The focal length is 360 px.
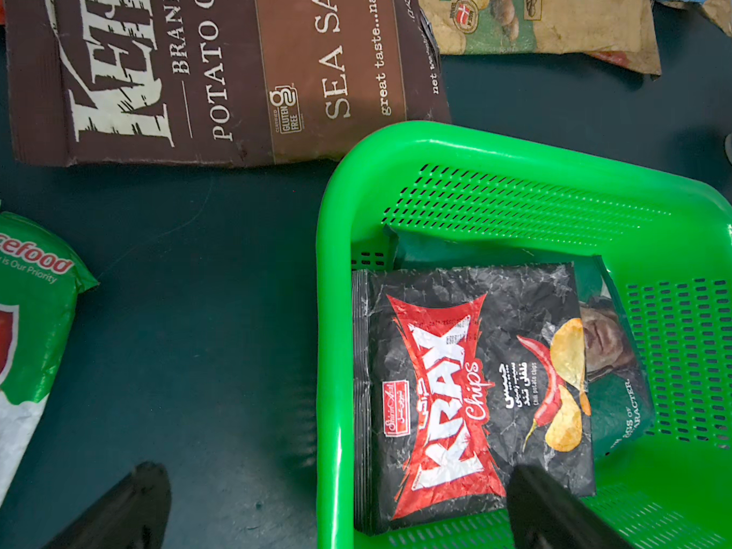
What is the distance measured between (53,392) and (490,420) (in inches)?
10.55

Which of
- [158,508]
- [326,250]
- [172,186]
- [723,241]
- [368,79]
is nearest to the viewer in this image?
[158,508]

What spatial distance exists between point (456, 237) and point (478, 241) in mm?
22

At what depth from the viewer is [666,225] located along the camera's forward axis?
32.0cm

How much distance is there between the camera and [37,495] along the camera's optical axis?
7.09 inches

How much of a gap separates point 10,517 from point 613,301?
1.494ft

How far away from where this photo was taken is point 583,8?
38.1 cm

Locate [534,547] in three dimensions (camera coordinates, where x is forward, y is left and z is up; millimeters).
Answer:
(88, -40, -61)

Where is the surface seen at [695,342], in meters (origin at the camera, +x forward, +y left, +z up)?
(0.333, -0.283, -0.056)

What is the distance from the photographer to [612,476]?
0.332 metres

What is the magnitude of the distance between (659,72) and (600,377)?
1.193 feet

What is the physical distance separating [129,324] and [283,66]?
18.8 centimetres

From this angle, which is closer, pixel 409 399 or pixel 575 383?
pixel 409 399

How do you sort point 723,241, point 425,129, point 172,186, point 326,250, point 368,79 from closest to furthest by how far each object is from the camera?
1. point 326,250
2. point 425,129
3. point 172,186
4. point 368,79
5. point 723,241

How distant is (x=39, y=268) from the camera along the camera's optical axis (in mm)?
168

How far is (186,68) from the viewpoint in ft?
0.757

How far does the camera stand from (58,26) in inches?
7.76

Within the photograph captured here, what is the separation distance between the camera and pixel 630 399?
314mm

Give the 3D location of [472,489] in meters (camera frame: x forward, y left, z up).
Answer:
(0.241, -0.069, -0.133)

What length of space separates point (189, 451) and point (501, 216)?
26.1cm

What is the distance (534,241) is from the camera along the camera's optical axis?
322mm

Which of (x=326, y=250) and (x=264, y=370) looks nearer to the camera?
(x=326, y=250)

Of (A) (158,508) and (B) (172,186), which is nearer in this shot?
(A) (158,508)
